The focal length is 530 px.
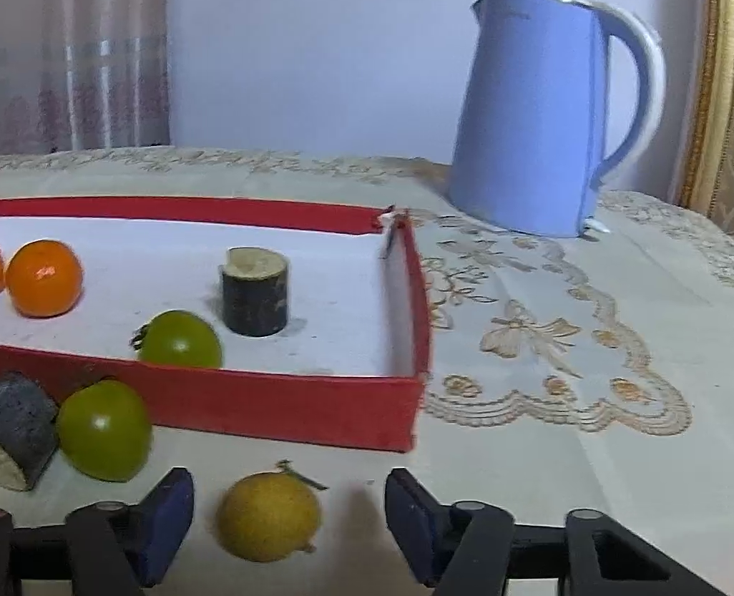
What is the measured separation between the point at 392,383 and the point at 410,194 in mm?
387

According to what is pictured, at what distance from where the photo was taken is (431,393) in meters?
0.244

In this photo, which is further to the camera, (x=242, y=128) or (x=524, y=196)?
(x=242, y=128)

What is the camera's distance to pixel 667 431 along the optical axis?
9.31 inches

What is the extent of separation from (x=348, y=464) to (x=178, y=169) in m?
0.466

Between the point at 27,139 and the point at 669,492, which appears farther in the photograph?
the point at 27,139

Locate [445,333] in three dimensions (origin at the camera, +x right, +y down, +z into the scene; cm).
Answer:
(4.4, 1.9, 29.6)

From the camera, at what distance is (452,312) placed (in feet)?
1.042

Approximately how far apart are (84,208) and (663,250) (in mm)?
545

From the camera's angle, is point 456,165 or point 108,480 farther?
point 456,165

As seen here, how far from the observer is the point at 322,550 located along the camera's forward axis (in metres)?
0.158

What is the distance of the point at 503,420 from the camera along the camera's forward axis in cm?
23.1

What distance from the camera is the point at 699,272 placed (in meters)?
0.473

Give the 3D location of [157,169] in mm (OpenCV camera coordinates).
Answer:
(-231, -150, 559)

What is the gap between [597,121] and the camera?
454mm

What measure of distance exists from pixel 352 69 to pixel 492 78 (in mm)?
750

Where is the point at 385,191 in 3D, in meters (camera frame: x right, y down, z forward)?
(0.021, -0.110, 0.549)

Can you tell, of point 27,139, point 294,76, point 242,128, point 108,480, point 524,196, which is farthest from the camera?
point 242,128

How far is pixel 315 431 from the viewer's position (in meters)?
0.198

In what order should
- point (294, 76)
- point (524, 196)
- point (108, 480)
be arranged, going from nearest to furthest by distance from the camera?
point (108, 480) < point (524, 196) < point (294, 76)

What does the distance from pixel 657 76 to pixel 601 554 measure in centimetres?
45.5

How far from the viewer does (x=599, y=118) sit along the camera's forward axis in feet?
1.486

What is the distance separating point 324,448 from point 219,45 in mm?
1274
